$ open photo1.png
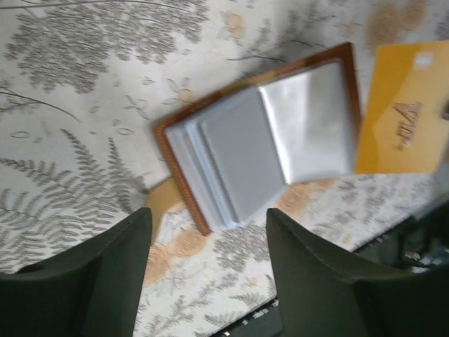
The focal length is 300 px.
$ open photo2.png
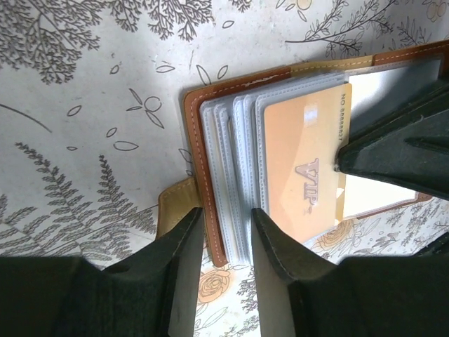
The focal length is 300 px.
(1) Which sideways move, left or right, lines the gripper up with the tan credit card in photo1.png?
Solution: right
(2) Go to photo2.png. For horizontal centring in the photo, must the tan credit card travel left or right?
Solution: left
